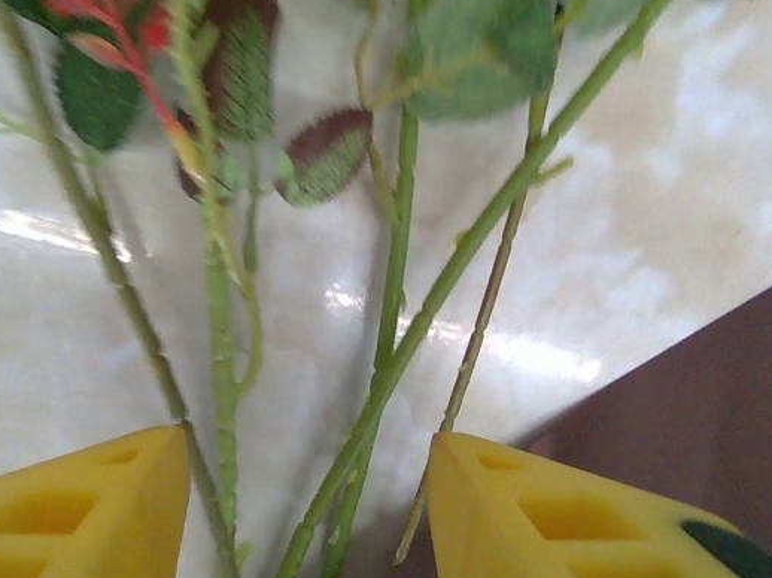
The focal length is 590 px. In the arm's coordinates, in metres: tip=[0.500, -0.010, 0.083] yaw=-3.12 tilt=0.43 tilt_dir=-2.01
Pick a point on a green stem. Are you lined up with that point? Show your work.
Green stem: at (339, 541)
Going straight down, the gripper lands at: (257, 349)
Gap right in the picture ≈ 0.024 m
Gap up in the picture ≈ -0.058 m
Picture right, in the arm's axes = (cos(yaw), sin(yaw)) = (cos(-3.12), sin(-3.12)) = (-1.000, -0.022)
Picture up, in the arm's axes = (-sin(yaw), cos(yaw)) = (0.022, -1.000)
Move = gap right × picture right + gap up × picture up = 0.024 × (-1.000, -0.022) + (-0.058) × (0.022, -1.000) = (-0.025, 0.057) m
Goal = tip + move = (0.500, -0.010) + (-0.025, 0.057) = (0.475, 0.047) m
Length of the move = √((-0.025)² + 0.057²) = 0.062 m
Lined up (within 0.02 m)? 0.062 ≥ 0.02, so no
